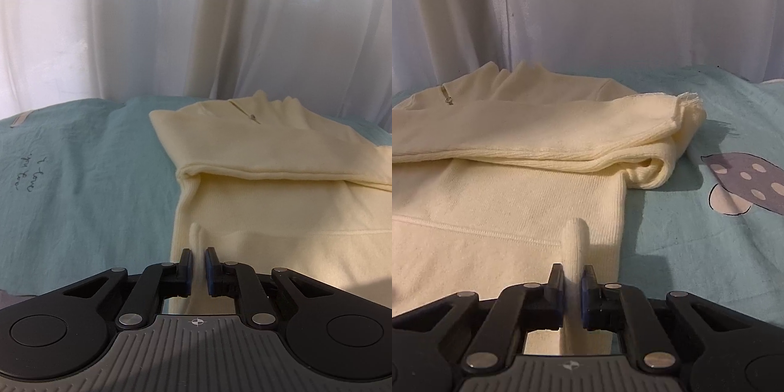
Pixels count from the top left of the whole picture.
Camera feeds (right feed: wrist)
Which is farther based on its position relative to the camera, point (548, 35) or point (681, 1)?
point (548, 35)

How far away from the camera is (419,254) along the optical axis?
0.20 meters

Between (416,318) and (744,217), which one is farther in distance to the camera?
(744,217)

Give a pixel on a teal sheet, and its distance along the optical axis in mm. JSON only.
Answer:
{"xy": [749, 262], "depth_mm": 183}

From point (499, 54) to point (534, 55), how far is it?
0.223 feet

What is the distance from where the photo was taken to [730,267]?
0.18 m

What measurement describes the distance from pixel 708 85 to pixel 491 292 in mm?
363

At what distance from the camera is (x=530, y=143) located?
280 mm

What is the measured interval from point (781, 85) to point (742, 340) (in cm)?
42.1

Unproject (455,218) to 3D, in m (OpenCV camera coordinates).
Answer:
(-0.107, 0.018, 0.228)

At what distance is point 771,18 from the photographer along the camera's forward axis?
1.351 feet

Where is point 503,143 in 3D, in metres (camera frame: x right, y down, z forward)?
(-0.081, -0.051, 0.281)

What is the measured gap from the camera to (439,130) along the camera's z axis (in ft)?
1.01

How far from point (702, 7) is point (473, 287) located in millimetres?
548

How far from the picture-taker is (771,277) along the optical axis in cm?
17.2

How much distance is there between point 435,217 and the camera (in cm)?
23.1

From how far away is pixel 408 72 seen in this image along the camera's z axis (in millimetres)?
515

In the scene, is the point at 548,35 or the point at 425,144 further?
the point at 548,35
